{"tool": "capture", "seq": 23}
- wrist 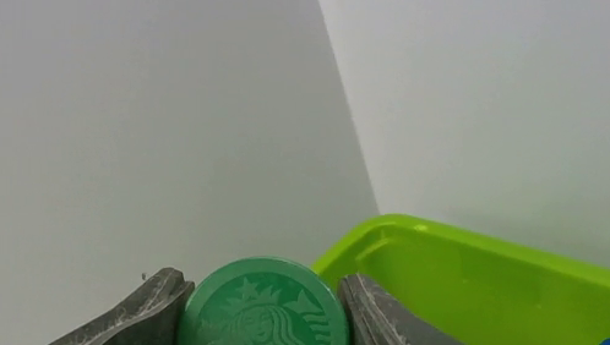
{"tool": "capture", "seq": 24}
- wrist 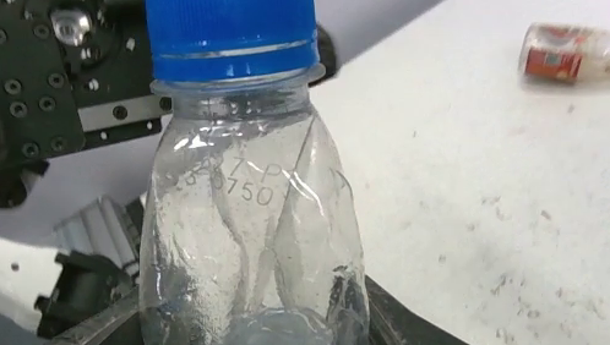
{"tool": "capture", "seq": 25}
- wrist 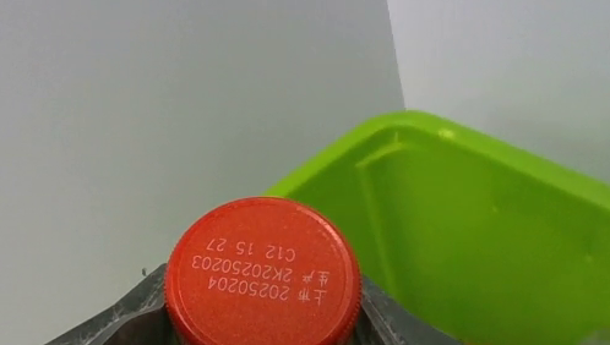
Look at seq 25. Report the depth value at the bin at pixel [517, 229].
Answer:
approx. 38.9 centimeters
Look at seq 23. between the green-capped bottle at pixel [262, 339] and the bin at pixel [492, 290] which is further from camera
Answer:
the bin
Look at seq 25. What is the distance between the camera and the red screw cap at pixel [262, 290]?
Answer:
approx. 9.9 centimeters
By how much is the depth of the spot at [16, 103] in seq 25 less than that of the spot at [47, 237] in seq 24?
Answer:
32.0 centimeters
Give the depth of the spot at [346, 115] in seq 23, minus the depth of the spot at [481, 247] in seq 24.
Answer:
14.2 centimeters
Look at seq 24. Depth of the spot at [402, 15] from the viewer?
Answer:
approx. 88.0 centimeters
